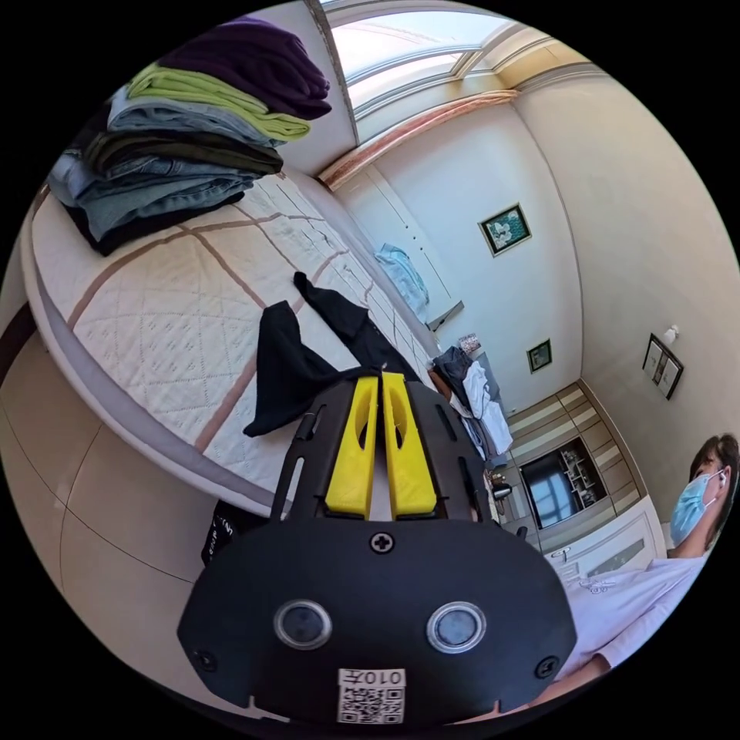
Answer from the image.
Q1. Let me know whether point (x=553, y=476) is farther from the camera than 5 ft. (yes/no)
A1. Yes.

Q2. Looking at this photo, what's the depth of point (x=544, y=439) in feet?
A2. 10.4 ft.

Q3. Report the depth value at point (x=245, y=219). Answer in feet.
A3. 1.0 ft.

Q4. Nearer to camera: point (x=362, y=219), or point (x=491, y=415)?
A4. Point (x=491, y=415).

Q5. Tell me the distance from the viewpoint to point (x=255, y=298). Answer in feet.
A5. 0.8 ft.

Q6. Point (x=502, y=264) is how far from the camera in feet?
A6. 6.7 ft.

